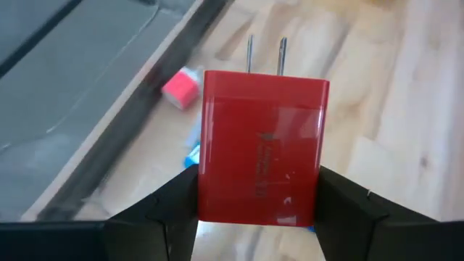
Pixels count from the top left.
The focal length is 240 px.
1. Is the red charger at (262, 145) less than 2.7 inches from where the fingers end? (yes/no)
Yes
